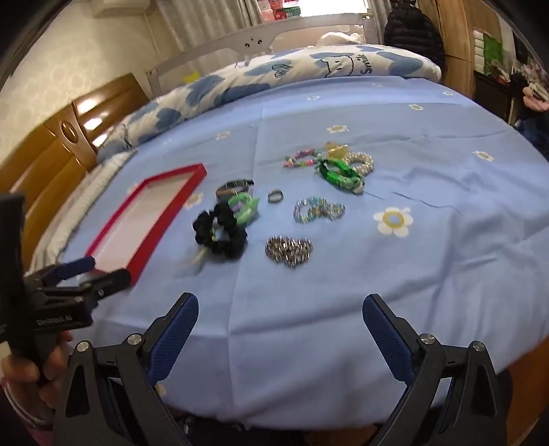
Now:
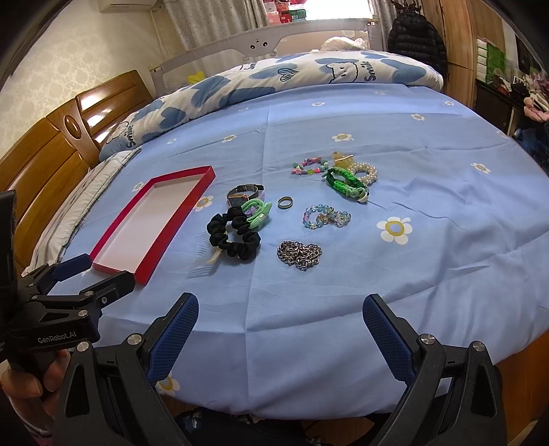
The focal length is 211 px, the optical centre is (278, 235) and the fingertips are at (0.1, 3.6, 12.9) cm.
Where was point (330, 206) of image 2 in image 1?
[323, 199]
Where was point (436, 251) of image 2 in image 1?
[440, 243]
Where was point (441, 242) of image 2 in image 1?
[445, 233]
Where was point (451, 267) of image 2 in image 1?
[457, 261]
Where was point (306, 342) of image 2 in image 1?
[295, 347]
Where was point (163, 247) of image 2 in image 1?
[152, 246]
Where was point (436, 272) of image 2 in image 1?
[441, 267]
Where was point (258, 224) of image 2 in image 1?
[246, 220]
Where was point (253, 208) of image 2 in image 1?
[240, 204]
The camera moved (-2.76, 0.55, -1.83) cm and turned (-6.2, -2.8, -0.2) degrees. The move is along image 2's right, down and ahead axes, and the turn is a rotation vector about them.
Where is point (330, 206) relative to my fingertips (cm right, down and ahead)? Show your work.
Same point in image 1: (323, 199)
Lens distortion: too large to triangulate
Depth by eye ≈ 29.6 cm
Right of the camera ≈ 7.5 cm
Down from the camera ≈ -4.1 cm
Offset = (right, down, depth) − fingertips = (7.5, -4.1, 29.6) − (0.1, 3.6, 12.9) = (7.4, -7.7, 16.7) cm
Between the fingers? no
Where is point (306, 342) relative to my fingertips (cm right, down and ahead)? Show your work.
Same point in image 1: (295, 347)
Lens distortion: too large to triangulate
Depth by eye ≈ 17.7 cm
Right of the camera ≈ 2.5 cm
Down from the camera ≈ 10.0 cm
Offset = (right, down, depth) − fingertips = (2.5, 10.0, 17.7) − (0.1, 3.6, 12.9) = (2.4, 6.4, 4.8) cm
Between the fingers? no
